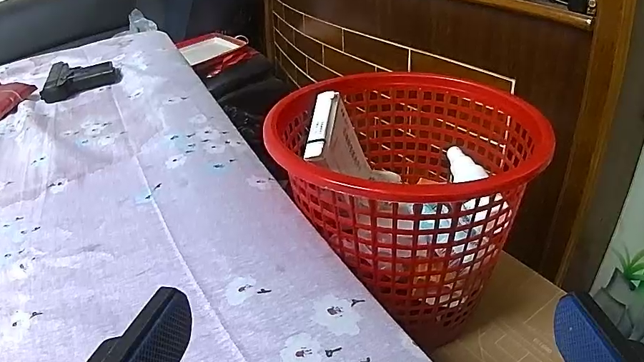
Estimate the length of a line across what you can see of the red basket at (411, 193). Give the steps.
Physical size ≈ 19.2 cm
Edges: (266, 118), (507, 239)
Apparent size = √((507 − 266)² + (239 − 118)²) = 270 px
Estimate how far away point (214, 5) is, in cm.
129.1
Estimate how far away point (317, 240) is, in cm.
26.2
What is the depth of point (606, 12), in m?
0.434
